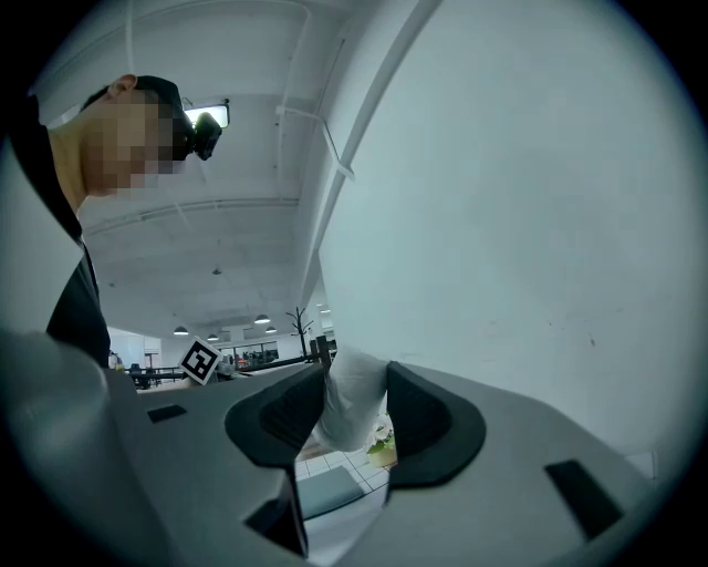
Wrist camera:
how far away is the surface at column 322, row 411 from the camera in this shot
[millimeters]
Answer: 92 mm or so.
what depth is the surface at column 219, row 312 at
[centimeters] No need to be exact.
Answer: Close to 489 cm.
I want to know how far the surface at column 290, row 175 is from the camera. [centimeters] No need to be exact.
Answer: That's 207 cm.
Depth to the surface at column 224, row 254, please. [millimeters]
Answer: About 3146 mm.
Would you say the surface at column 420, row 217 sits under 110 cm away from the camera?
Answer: yep
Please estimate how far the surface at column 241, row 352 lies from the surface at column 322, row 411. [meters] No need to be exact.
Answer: That's roughly 7.07 m.
